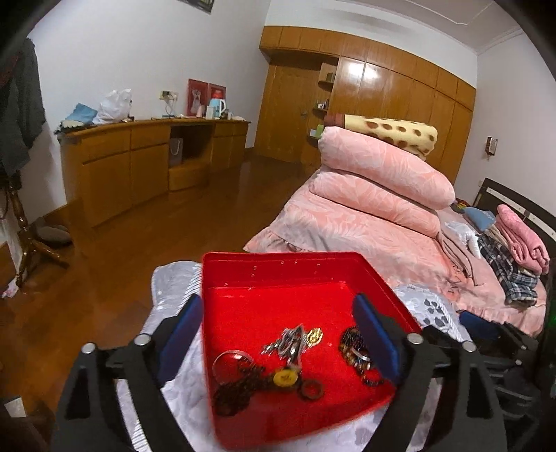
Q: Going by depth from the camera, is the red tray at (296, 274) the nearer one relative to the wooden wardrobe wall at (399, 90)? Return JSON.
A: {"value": true}
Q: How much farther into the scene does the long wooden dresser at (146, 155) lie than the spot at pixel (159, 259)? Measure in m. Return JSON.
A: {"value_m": 0.22}
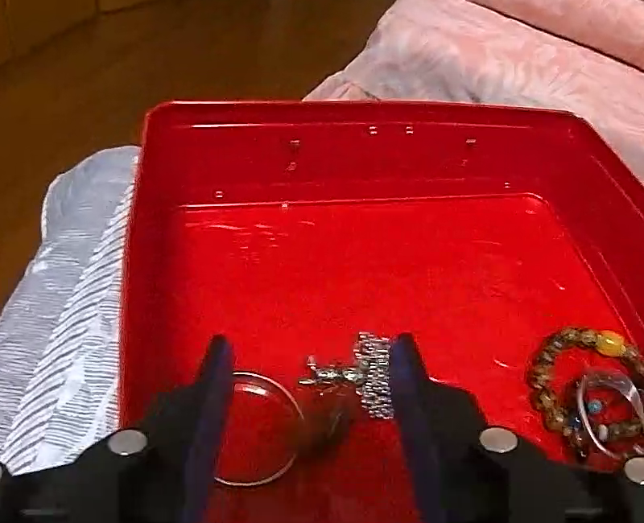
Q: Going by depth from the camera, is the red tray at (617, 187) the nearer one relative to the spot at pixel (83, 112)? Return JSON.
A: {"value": true}
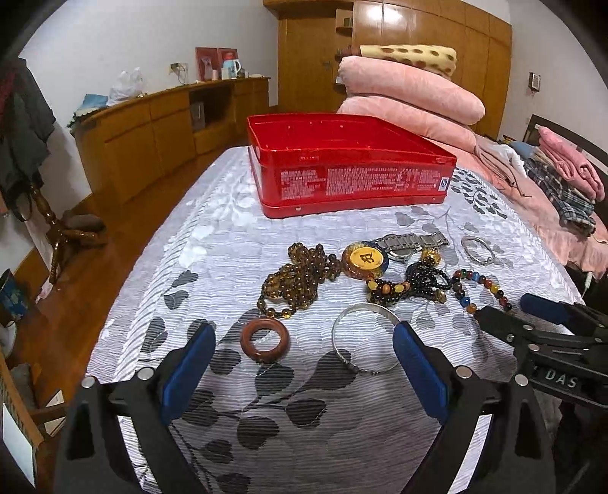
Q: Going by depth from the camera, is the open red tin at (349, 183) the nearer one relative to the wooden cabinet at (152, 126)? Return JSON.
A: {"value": true}
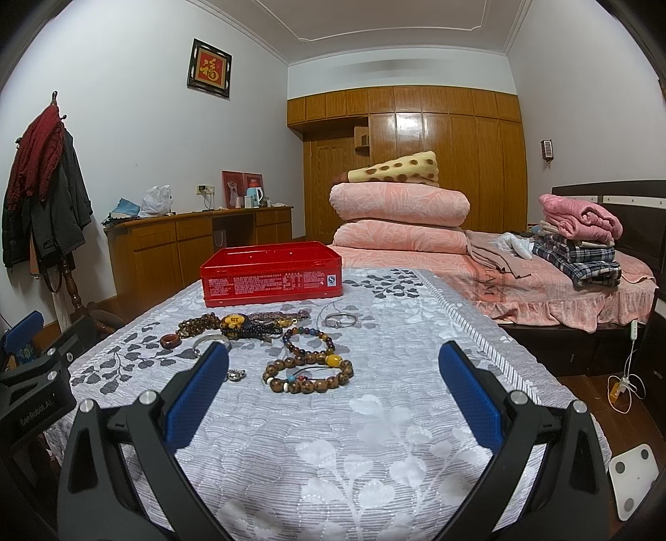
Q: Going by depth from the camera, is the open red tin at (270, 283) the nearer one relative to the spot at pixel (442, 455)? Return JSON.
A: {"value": false}
